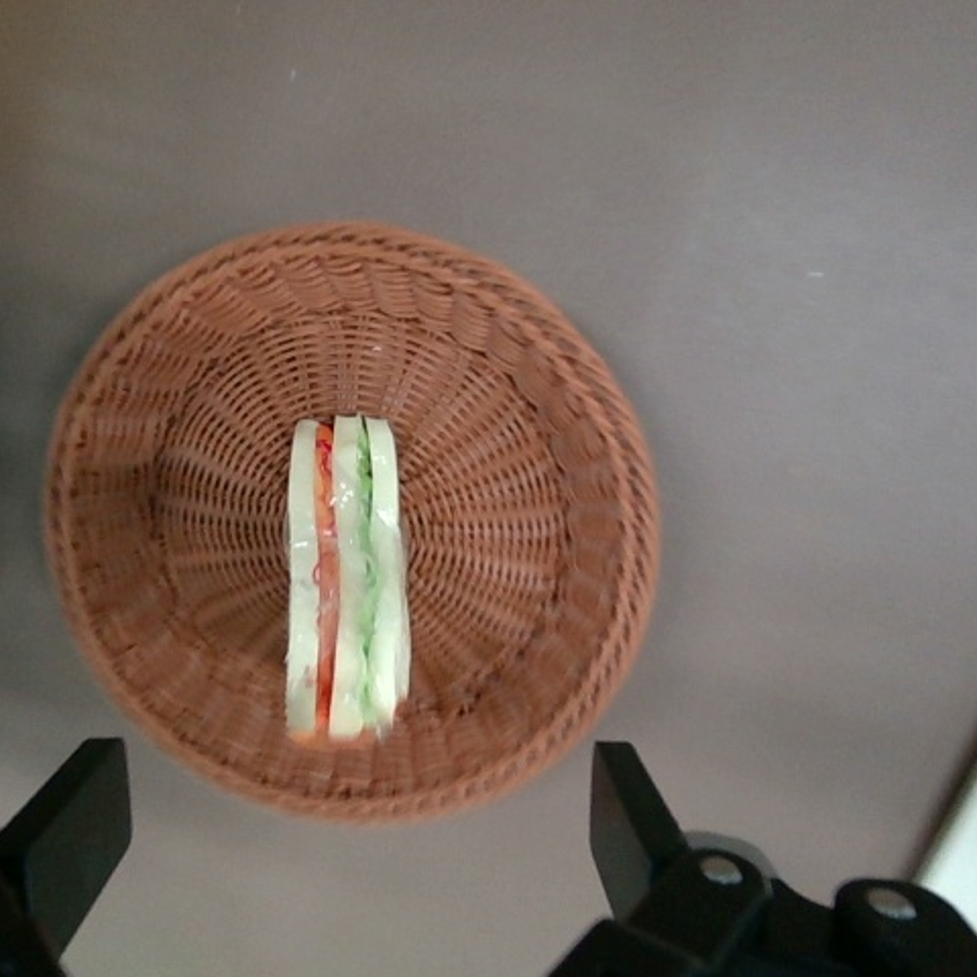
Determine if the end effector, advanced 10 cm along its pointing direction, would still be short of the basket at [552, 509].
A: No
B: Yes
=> B: Yes
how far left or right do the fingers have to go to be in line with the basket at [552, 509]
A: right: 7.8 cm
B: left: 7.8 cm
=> A: right: 7.8 cm
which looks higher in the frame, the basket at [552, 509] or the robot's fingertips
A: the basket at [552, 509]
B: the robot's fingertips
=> A: the basket at [552, 509]
